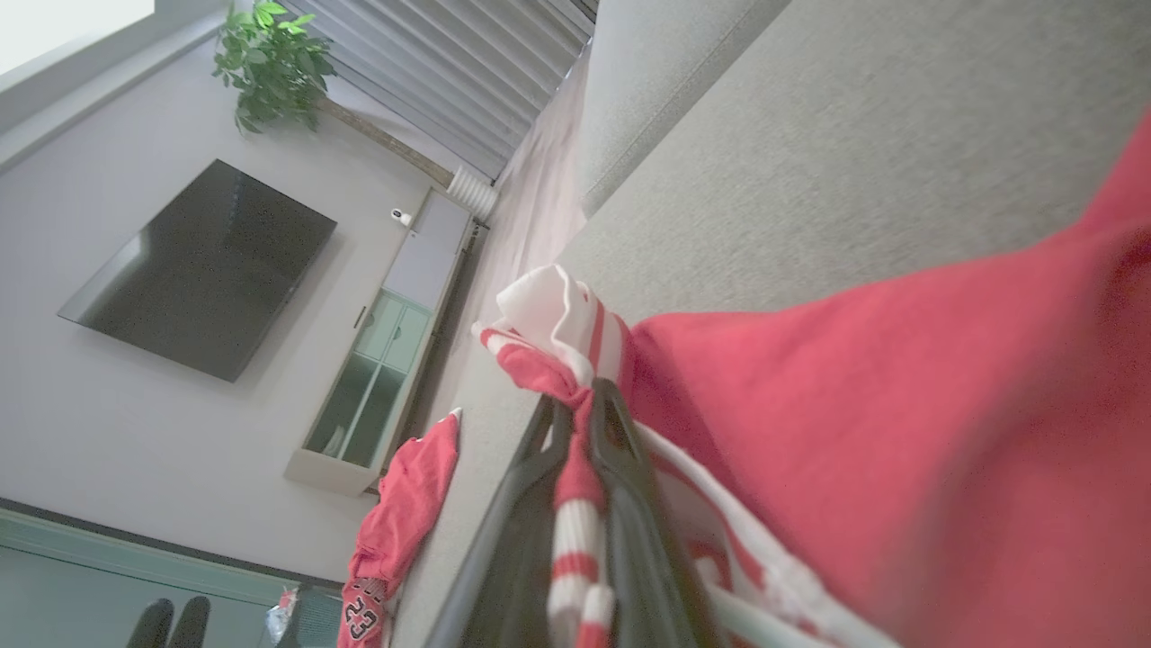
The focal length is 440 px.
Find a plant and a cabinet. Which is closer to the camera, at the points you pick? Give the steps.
Plant: at (271, 63), depth ≈ 276.9 cm
Cabinet: at (379, 361), depth ≈ 228.9 cm
Comparison: 228.9 < 276.9
Closer to the camera: cabinet
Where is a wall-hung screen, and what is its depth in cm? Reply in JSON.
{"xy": [199, 271], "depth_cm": 220.1}
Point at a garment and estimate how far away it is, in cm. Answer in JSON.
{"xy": [854, 433], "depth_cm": 10.6}
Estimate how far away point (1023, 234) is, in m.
0.111
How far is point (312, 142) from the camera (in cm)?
307.2
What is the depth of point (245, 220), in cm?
246.5
